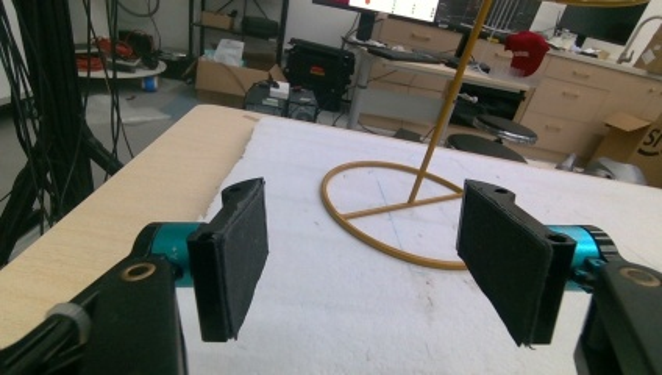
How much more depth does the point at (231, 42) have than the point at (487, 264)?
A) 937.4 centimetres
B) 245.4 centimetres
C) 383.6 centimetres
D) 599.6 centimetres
B
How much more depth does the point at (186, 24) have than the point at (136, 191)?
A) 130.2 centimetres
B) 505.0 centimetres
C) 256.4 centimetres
C
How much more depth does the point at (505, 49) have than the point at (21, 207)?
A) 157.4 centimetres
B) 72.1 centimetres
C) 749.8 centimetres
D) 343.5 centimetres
B
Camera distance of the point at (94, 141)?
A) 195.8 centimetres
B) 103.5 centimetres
B
